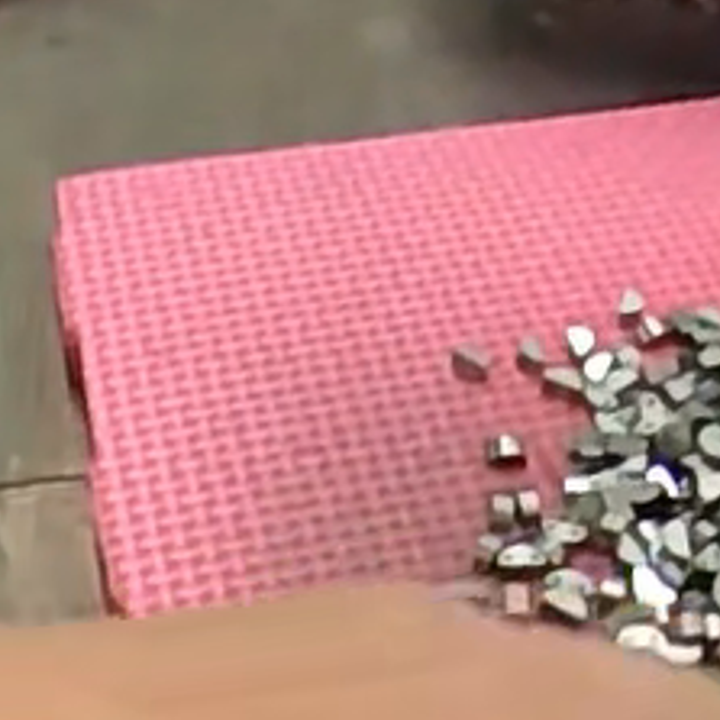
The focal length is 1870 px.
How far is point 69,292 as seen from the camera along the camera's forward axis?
31.5 cm

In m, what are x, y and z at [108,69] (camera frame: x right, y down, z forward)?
(-0.054, -0.062, 0.401)

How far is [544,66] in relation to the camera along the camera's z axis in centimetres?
40.5

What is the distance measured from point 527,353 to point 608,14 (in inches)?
4.62

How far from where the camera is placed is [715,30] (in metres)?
0.380

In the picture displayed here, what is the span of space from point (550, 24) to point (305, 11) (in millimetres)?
57

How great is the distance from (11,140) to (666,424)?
159mm

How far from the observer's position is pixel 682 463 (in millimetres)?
271

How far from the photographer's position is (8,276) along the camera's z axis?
1.109 ft

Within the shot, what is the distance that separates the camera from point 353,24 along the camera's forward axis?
0.422 m

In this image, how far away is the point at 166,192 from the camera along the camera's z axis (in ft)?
1.098

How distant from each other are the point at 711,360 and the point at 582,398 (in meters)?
0.021

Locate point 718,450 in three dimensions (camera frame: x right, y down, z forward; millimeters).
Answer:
(52, 13, 270)

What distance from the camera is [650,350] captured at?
0.296m

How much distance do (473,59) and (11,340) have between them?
139 mm

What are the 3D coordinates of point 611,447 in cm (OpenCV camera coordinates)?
(3.7, 1.3, 27.5)

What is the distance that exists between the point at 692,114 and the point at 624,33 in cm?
3.7

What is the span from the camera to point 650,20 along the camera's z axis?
1.252ft
